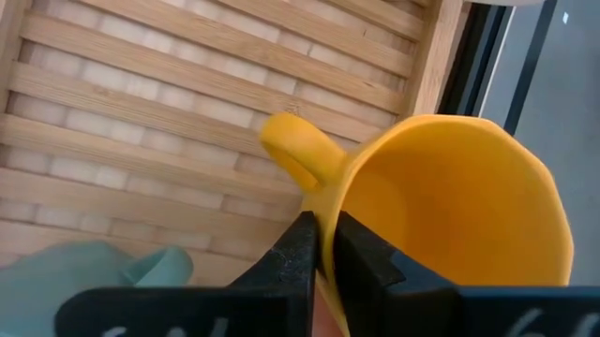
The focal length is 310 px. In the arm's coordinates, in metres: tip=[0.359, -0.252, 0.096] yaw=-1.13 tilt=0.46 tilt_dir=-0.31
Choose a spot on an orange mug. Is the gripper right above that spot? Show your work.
Orange mug: at (450, 206)
Where the gripper would land: (271, 196)
Offset right in the image ≈ 0.064 m
Offset up in the image ≈ 0.002 m
Image right, in the arm's axes = (cos(yaw), sin(yaw)) = (cos(-1.13), sin(-1.13)) = (0.427, -0.904)
Image up, in the arm's axes = (-sin(yaw), cos(yaw)) = (0.904, 0.427)
Move = offset right × image right + offset up × image up = 0.064 × (0.427, -0.904) + 0.002 × (0.904, 0.427) = (0.029, -0.057) m
Goal = tip + move = (0.359, -0.252) + (0.029, -0.057) = (0.388, -0.309) m
Length of the move = √(0.029² + (-0.057)²) = 0.064 m
Lined up (within 0.02 m)? 0.064 ≥ 0.02, so no
